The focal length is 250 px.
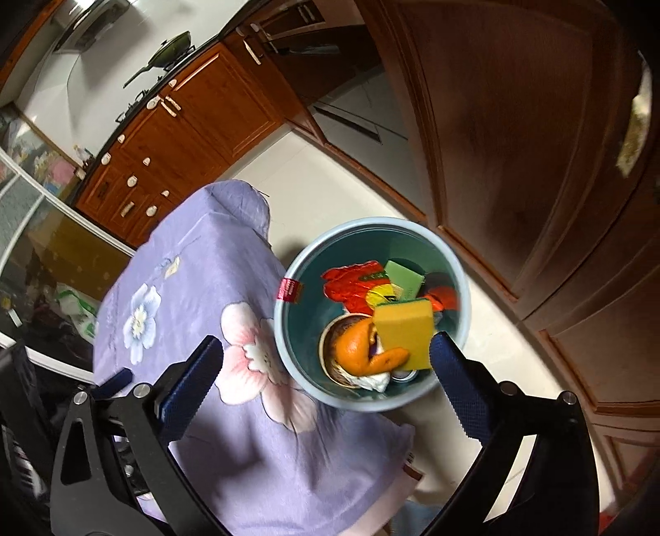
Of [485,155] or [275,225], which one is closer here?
[485,155]

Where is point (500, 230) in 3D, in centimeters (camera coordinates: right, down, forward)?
(29.6, -6.0, 35.7)

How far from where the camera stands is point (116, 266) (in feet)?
4.192

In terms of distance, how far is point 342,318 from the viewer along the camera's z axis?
12.84 inches

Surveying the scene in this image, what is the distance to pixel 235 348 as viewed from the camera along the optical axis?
0.254 m

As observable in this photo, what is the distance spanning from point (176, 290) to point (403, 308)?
33.5cm

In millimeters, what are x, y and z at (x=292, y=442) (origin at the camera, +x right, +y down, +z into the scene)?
(-32, 164, 193)

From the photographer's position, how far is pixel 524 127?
174 mm

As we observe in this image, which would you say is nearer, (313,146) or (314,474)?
(314,474)

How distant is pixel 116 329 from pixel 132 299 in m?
0.102

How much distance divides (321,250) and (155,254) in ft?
1.237

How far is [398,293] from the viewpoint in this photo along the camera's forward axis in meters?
0.366

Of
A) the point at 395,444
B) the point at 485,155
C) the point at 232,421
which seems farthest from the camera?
the point at 485,155

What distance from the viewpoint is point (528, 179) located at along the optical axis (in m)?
0.221

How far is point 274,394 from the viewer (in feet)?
0.740

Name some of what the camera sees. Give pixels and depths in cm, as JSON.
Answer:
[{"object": "paper cup", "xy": [326, 349], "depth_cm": 31.4}]

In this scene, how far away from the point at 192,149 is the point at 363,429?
1.449 meters

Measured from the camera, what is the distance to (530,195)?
0.236 m
